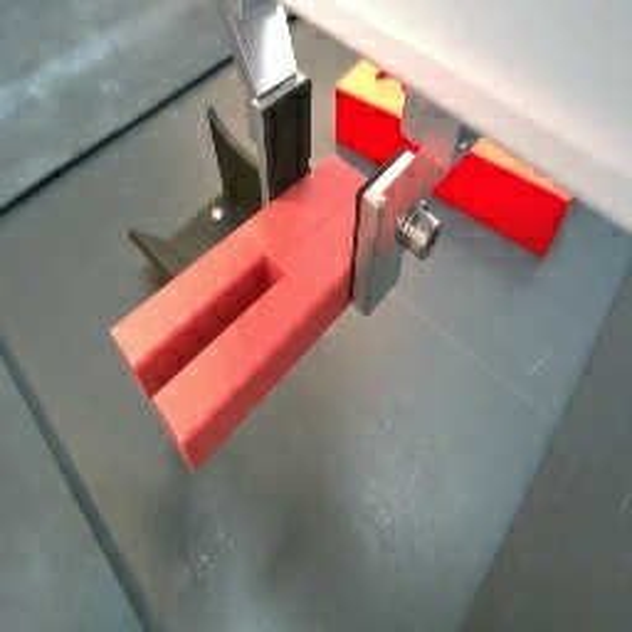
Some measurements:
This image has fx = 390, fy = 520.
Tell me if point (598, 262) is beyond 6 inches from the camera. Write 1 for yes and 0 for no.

1

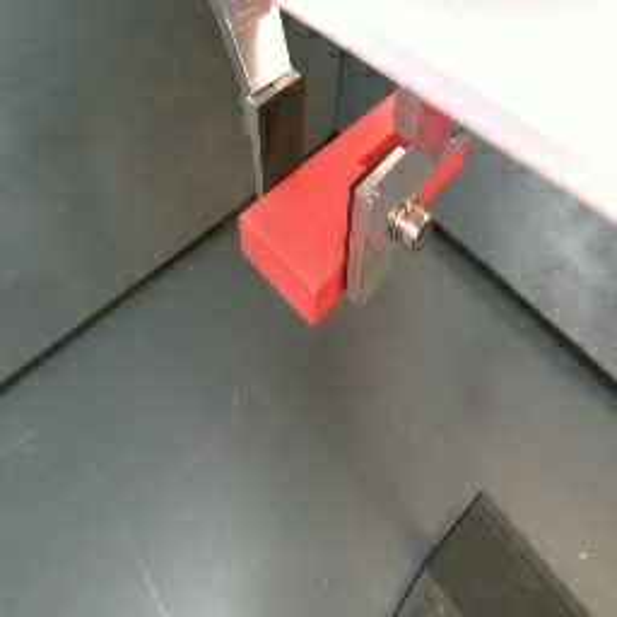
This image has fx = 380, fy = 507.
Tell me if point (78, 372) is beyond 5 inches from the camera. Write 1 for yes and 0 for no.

1

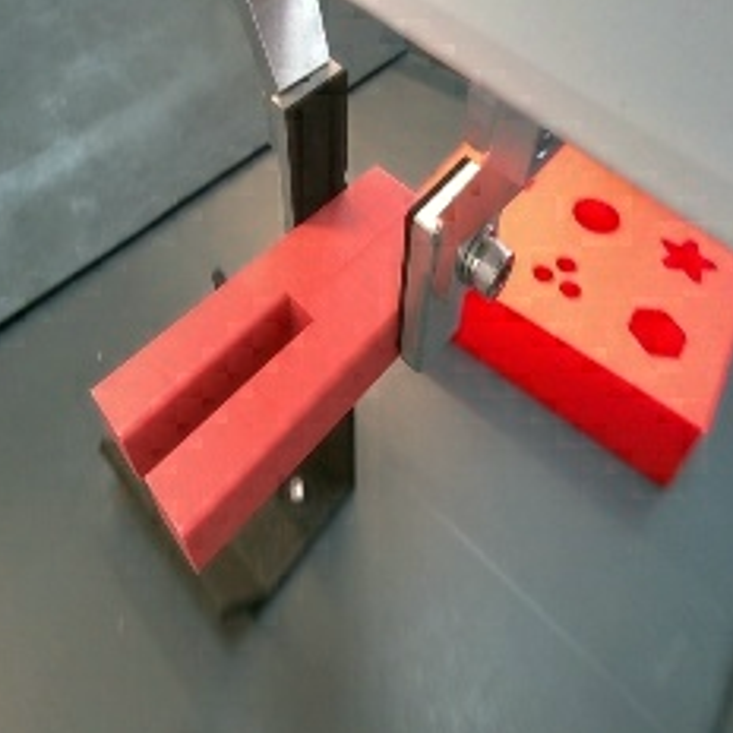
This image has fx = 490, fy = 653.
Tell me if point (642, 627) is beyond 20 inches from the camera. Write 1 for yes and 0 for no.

0

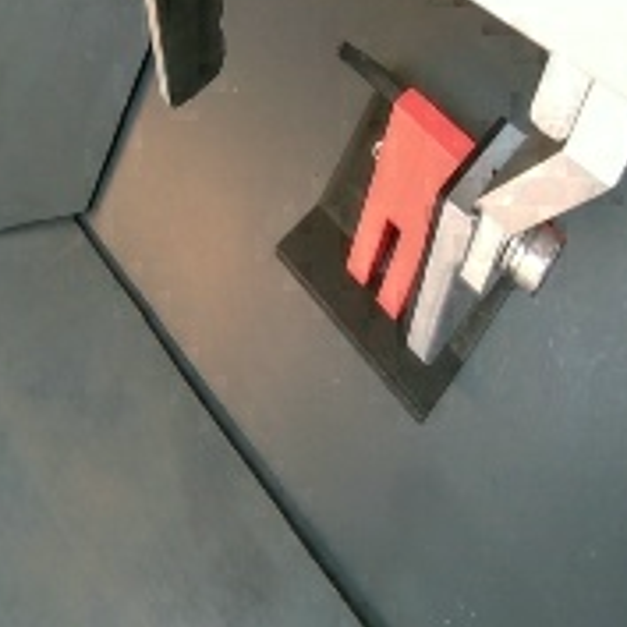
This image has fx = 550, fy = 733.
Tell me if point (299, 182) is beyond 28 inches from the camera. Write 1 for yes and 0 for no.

0

